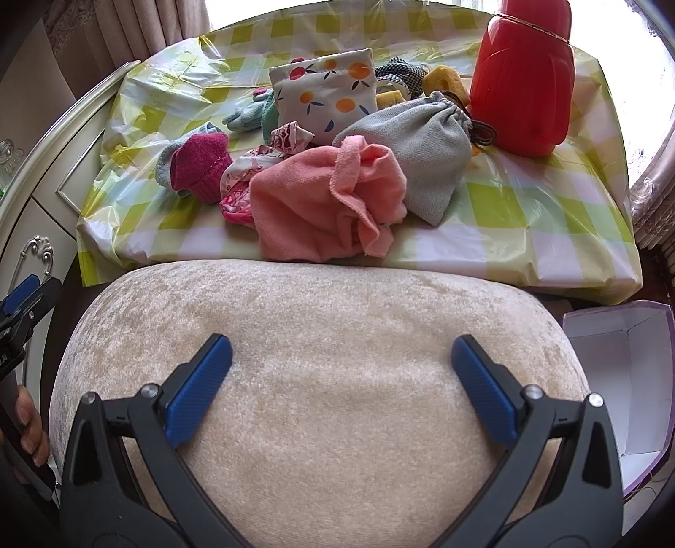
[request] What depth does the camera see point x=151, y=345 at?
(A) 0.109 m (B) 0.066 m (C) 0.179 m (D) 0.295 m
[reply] A
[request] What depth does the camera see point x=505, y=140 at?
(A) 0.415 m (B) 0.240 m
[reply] B
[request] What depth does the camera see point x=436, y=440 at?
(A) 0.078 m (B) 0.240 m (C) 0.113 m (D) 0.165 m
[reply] A
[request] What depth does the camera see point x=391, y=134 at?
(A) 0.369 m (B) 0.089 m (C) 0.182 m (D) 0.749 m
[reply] C
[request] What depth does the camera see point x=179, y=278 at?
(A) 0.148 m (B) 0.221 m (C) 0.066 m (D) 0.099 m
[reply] A
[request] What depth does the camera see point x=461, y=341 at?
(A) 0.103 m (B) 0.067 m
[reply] A
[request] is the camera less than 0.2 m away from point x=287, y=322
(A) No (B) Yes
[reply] B
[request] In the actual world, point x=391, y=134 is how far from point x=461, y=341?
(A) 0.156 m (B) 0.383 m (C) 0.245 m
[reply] A
